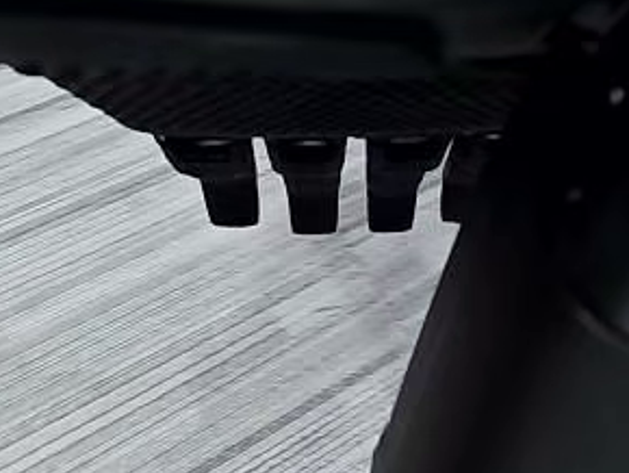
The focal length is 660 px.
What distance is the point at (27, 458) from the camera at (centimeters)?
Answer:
58.6 cm from the camera.
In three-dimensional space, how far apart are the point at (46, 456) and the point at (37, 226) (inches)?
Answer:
Close to 9.2 in.
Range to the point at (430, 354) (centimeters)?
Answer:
That's 6.2 cm.
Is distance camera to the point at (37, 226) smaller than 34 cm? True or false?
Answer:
False
